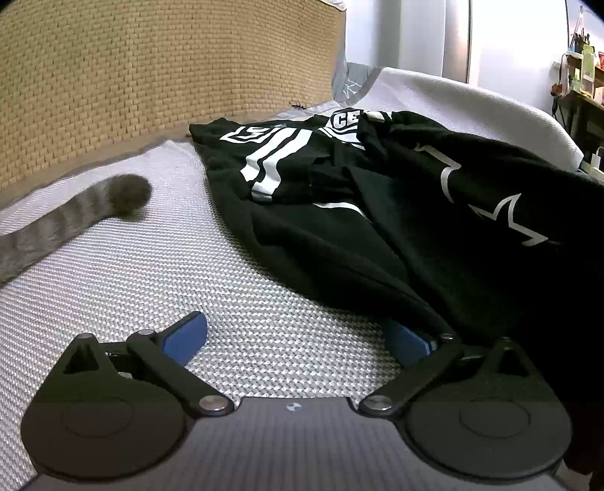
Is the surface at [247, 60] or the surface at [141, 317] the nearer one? The surface at [141, 317].
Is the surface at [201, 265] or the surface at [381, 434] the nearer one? The surface at [381, 434].
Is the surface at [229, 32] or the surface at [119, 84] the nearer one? The surface at [119, 84].
